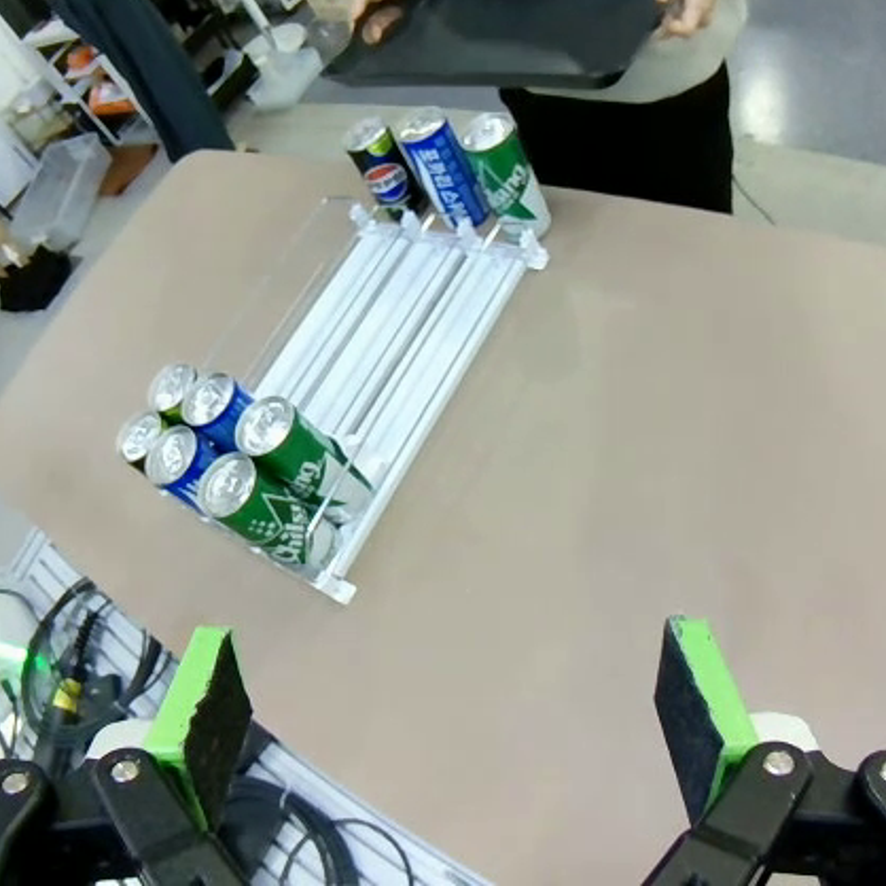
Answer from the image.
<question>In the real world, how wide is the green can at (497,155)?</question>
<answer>50mm</answer>
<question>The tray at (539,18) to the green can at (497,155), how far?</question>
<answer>176mm</answer>
